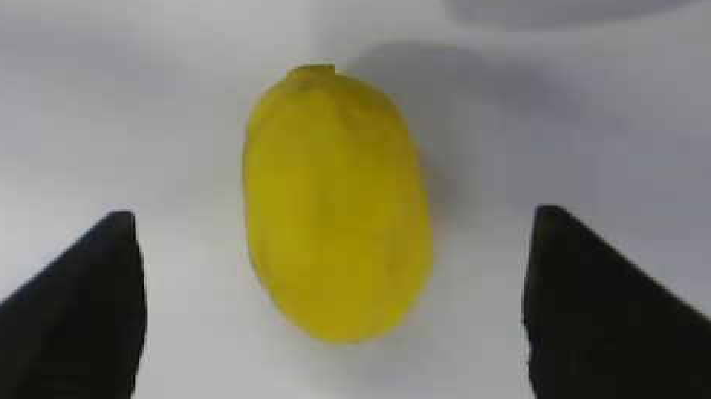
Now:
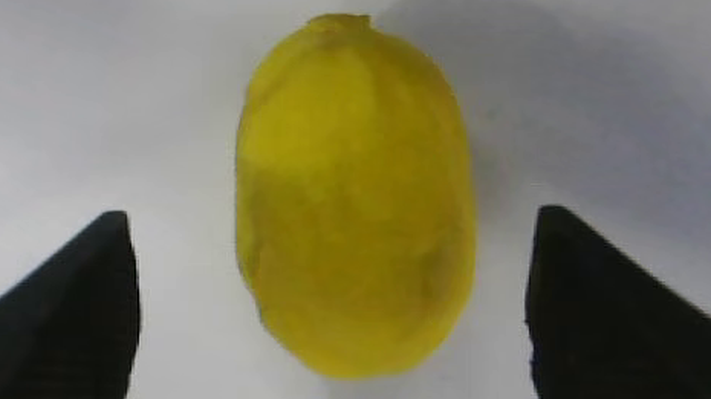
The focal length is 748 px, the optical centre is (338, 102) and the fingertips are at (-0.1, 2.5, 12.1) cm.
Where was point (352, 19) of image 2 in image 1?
[321, 68]
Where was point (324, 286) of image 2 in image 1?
[316, 268]
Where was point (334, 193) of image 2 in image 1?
[316, 196]
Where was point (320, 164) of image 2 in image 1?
[305, 176]
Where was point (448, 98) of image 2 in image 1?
[397, 120]
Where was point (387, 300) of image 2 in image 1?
[362, 275]
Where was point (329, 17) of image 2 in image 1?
[304, 68]
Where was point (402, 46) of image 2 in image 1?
[360, 85]
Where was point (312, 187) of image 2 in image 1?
[300, 193]
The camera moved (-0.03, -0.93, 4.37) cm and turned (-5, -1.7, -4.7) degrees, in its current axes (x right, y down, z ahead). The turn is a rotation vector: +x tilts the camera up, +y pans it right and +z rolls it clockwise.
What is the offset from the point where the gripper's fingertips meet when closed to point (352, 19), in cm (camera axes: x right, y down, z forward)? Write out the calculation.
Match in image 1: (321, 68)
Lens distortion: small
With the camera's turn undone = (321, 68) rotated by (5, 1.7, 4.7) degrees = (349, 2)
Shift in y = 2 - 19 = -17 px
Pixels from centre = 2 - 102 = -100 px
Depth = (focal length × move down - pixels from centre × move ahead) / shift = (748 × (-0.93) - (-100) × 4.37) / (-17) = (-695.64 - (-437)) / (-17) = -258.64 / (-17) = 15.2 cm
Right of the camera = (x - centre x) × depth / focal length = (352 - 338) × 15.2 / 748 = 0.3 cm
Down from the camera = (y - centre y) × depth / focal length = (19 - 102) × 15.2 / 748 = -1.7 cm
From the fingertips = (right, down, depth) - fingertips = (0.3, -1.7, 15.2) - (-0.1, 2.5, 12.1) = (0.4, -4.2, 3.1) cm
Between the fingers? no
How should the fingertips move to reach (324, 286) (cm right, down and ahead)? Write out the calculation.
Match in image 1: (316, 268)
Lens distortion: small
With the camera's turn undone = (316, 268) rotated by (5, 1.7, 4.7) degrees = (328, 199)
Shift in y = 199 - 286 = -87 px
Pixels from centre = 199 - 102 = 97 px
Depth = (focal length × move down - pixels from centre × move ahead) / shift = (748 × (-0.93) - 97 × 4.37) / (-87) = (-695.64 - 423.89) / (-87) = -1119.53 / (-87) = 12.9 cm
Right of the camera = (x - centre x) × depth / focal length = (324 - 338) × 12.9 / 748 = -0.2 cm
Down from the camera = (y - centre y) × depth / focal length = (286 - 102) × 12.9 / 748 = 3.2 cm
From the fingertips = (right, down, depth) - fingertips = (-0.2, 3.2, 12.9) - (-0.1, 2.5, 12.1) = (-0.1, 0.7, 0.8) cm
Between the fingers? yes
